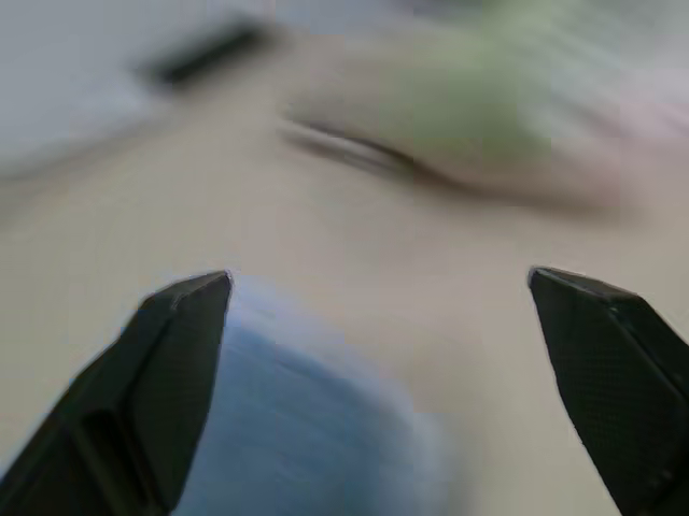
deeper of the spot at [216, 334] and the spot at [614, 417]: the spot at [216, 334]
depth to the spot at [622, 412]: 0.07 metres
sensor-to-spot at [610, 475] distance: 0.07 metres
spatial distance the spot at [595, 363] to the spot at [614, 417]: 0.01 metres
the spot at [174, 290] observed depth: 0.08 metres
